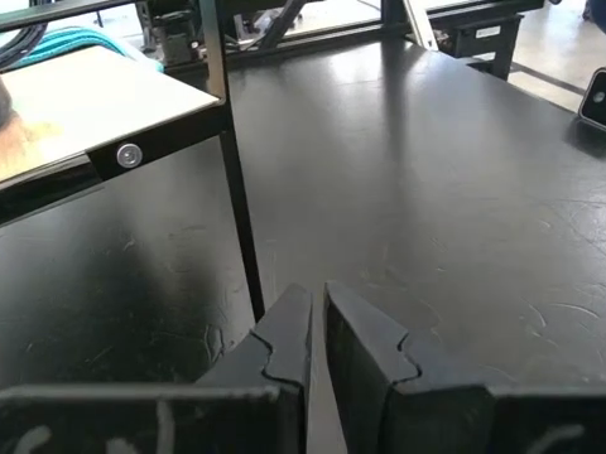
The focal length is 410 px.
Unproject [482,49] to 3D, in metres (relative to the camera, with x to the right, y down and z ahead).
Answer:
(0.327, -0.323, 0.763)

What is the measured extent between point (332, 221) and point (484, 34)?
0.634 metres

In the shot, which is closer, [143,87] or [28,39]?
[143,87]

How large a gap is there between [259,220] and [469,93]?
0.302 meters

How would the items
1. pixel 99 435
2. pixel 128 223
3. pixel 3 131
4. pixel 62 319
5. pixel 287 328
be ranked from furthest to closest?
pixel 128 223, pixel 62 319, pixel 3 131, pixel 287 328, pixel 99 435

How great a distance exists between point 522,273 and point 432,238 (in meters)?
0.057

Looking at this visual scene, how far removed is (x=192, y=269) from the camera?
28.2 centimetres

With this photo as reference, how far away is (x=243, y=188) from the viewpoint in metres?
0.155

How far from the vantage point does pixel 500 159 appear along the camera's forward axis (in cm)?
35.5

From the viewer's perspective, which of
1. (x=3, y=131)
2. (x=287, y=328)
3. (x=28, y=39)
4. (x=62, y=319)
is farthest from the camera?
(x=62, y=319)

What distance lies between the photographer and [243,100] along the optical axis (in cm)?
52.7

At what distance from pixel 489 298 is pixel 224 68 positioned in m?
0.196

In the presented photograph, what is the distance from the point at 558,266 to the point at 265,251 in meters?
0.185

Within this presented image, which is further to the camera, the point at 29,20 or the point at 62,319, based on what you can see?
the point at 62,319

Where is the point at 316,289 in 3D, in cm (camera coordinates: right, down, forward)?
(0.8, 3.9, 25.8)

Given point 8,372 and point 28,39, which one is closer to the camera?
point 28,39

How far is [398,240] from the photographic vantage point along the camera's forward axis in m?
0.287

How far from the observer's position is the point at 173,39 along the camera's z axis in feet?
2.082

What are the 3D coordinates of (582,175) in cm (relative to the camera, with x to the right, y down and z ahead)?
(21.5, -3.9, 32.5)

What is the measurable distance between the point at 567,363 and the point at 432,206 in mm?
141

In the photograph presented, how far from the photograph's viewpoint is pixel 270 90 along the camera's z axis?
54.5cm

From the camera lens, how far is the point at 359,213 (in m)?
0.315

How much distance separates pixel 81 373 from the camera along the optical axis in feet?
0.727
